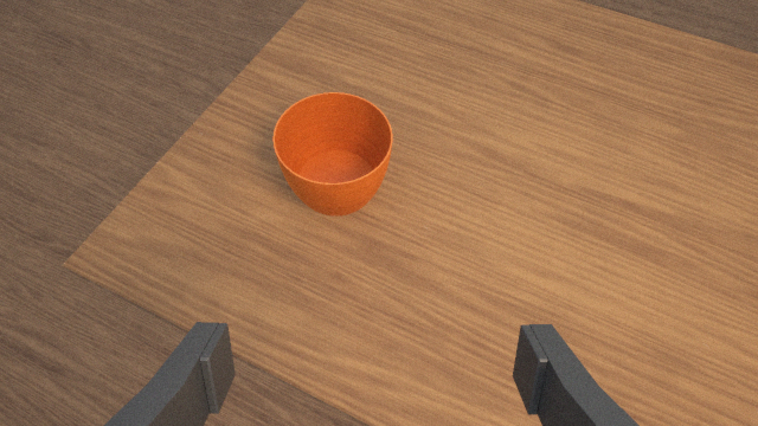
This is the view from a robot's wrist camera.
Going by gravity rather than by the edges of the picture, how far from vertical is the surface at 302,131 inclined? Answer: Approximately 9°.
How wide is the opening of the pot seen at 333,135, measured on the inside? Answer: Approximately 10 cm.
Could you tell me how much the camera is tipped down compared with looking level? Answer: Approximately 60°.
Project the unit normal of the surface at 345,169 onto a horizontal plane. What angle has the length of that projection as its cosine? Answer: Approximately 90°.
